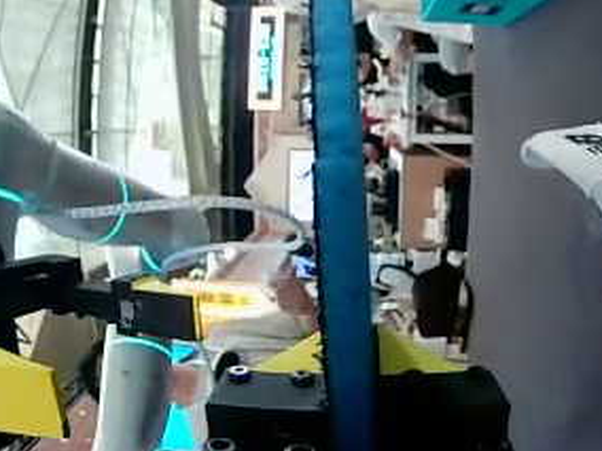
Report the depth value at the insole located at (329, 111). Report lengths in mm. Roughly 71mm.
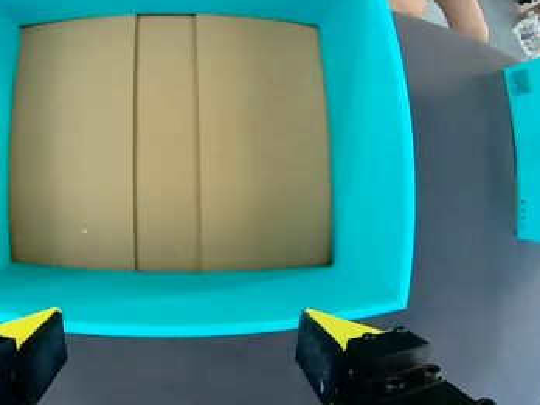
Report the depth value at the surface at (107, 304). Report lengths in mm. Roughly 216mm.
